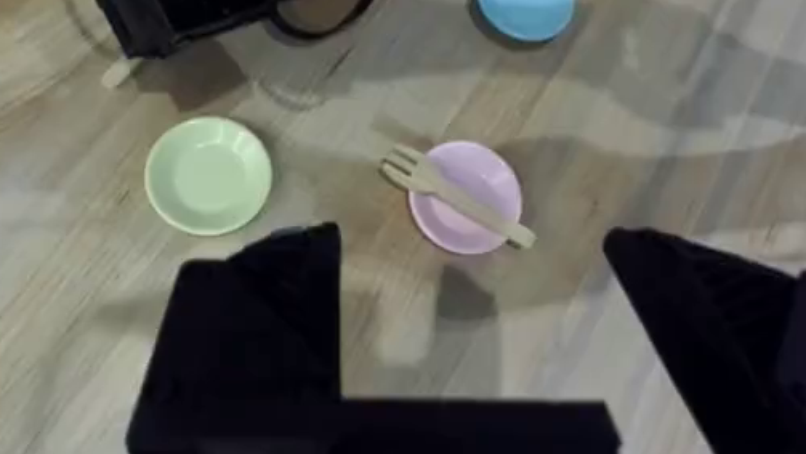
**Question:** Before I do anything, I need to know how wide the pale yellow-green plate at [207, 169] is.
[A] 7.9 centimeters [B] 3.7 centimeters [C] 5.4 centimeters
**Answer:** [A]

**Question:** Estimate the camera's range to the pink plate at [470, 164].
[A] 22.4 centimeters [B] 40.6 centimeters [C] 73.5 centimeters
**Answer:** [B]

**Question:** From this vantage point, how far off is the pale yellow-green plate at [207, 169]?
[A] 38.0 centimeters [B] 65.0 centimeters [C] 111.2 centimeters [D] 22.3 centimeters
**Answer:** [A]

